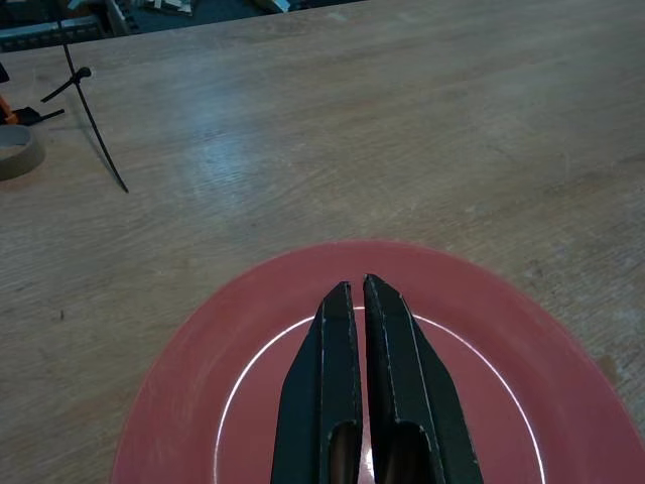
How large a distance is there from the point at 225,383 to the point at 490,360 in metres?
0.12

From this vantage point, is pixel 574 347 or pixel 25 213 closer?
pixel 574 347

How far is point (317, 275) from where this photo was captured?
0.698ft

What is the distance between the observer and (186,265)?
9.18 inches

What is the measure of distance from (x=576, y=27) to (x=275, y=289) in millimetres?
513

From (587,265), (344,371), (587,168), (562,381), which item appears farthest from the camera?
(587,168)

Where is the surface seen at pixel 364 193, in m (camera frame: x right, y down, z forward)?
(0.024, -0.036, 0.279)

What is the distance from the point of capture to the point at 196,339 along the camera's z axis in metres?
0.18

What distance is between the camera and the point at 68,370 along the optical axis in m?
0.19

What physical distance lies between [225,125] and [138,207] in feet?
0.35

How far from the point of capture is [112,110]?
350 mm

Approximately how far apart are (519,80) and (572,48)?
111mm

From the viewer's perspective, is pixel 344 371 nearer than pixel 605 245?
Yes

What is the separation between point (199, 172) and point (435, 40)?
1.062 feet

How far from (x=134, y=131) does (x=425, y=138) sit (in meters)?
0.23

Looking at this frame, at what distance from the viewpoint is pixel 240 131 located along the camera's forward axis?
12.99 inches

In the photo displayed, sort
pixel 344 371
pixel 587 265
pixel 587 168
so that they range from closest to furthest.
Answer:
pixel 344 371
pixel 587 265
pixel 587 168

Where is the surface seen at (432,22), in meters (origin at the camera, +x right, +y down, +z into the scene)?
(0.126, -0.270, 0.497)

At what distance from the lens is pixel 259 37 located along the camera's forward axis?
46.4 centimetres

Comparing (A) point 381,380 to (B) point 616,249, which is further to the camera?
(B) point 616,249

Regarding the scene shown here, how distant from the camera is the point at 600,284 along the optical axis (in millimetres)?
227

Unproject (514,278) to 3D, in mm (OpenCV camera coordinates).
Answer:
(102, 18, 228)

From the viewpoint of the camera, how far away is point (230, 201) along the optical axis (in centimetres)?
27.2
